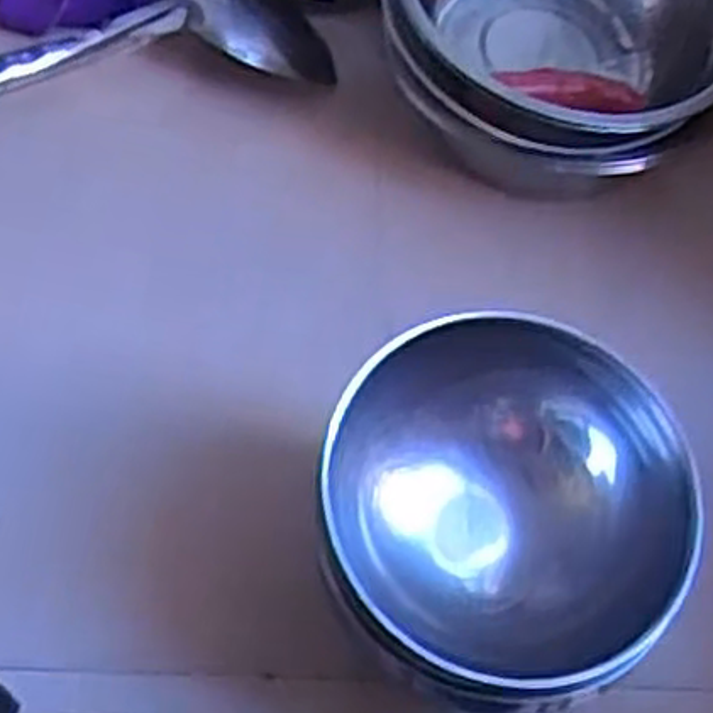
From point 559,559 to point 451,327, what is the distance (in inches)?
3.75

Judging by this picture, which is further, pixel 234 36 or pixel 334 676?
pixel 234 36

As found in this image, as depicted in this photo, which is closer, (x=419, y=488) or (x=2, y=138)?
(x=419, y=488)

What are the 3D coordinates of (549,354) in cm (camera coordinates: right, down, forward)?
(7.2, -0.1, 43.7)

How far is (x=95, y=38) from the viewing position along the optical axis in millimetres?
695

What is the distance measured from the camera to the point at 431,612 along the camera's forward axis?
440mm

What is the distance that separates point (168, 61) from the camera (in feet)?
2.202

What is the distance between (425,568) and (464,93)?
24.9 cm

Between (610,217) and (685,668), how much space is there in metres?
0.262

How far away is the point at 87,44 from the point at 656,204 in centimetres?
35.1

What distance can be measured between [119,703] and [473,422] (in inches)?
7.18

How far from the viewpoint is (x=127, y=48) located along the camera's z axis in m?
0.672

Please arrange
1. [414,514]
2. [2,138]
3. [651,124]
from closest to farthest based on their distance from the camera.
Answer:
1. [414,514]
2. [651,124]
3. [2,138]

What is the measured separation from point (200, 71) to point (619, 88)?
238mm

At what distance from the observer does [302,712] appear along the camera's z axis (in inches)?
18.35

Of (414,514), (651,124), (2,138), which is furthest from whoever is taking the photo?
(2,138)

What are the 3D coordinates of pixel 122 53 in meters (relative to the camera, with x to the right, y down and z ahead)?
(-0.138, -0.180, 0.675)

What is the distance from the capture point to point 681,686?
0.486 metres

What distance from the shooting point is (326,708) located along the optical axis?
467mm

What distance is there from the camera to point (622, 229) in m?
0.649

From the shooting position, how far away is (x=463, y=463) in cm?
45.4

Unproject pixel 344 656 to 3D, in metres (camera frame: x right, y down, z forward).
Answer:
(-0.005, 0.122, 0.472)
